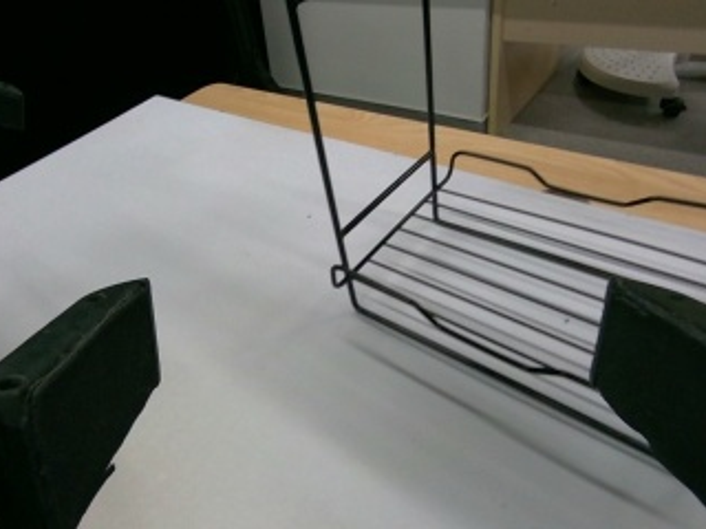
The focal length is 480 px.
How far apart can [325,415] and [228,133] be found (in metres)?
0.390

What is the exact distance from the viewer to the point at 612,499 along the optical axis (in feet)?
0.724

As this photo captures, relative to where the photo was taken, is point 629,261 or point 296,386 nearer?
point 296,386

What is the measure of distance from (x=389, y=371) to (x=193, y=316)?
0.150 m

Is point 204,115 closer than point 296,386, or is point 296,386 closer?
point 296,386

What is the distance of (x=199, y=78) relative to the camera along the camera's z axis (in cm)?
163.8

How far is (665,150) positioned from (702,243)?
52.44 inches

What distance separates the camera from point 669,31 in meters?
1.159

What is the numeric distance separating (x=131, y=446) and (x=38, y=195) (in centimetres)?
37.1

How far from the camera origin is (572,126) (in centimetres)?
159.5

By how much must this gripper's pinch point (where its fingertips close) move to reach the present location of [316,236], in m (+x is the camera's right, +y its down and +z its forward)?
(-0.033, -0.029, 0.275)

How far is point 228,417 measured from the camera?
0.277m

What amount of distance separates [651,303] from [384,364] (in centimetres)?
21.7

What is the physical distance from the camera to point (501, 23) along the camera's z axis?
4.451 ft

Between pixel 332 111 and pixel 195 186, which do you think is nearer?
pixel 195 186

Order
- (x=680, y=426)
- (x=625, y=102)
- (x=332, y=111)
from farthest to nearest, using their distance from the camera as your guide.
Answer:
(x=625, y=102), (x=332, y=111), (x=680, y=426)

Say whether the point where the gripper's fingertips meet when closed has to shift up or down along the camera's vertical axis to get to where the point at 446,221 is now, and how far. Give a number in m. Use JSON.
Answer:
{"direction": "up", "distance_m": 0.040}

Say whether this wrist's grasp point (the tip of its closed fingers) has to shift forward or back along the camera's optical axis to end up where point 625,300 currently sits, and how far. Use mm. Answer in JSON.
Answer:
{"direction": "back", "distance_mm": 27}

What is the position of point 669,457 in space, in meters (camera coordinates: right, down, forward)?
(0.051, 0.031, 0.079)

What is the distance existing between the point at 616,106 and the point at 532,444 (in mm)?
1720

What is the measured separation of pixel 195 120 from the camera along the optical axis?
1.941 ft

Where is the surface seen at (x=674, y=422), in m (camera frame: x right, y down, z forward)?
(0.051, 0.025, 0.078)

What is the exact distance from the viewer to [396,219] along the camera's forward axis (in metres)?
0.389

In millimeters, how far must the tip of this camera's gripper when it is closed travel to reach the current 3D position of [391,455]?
165

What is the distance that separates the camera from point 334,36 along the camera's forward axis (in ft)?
5.437

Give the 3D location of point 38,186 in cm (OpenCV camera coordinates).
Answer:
(-35.6, -8.9, 52.3)

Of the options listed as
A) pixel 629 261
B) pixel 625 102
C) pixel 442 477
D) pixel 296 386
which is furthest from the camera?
pixel 625 102
